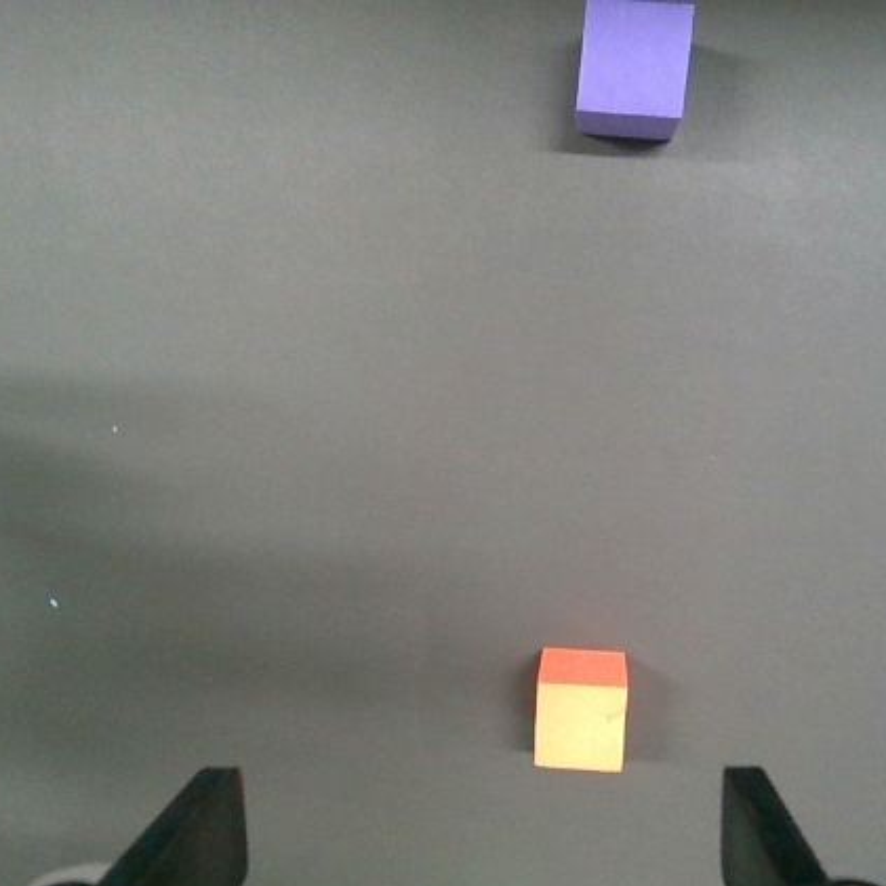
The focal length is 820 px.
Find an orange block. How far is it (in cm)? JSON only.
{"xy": [581, 710], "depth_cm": 56.4}
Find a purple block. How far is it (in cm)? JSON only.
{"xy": [636, 66], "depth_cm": 45.9}
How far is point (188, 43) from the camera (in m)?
0.532
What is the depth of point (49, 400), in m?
0.596
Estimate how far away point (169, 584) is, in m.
0.620
